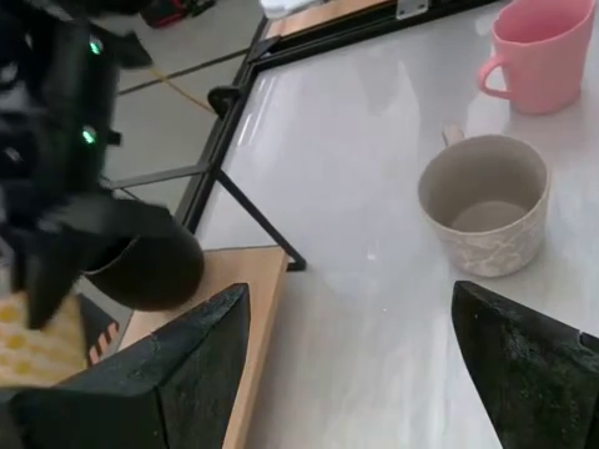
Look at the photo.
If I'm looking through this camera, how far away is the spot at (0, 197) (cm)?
25.6 cm
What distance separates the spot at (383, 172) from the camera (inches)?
19.7 in
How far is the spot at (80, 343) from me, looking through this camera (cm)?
33.9 cm
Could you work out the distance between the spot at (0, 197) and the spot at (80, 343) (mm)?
141 mm
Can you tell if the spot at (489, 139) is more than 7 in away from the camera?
yep
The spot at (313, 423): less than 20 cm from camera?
nope
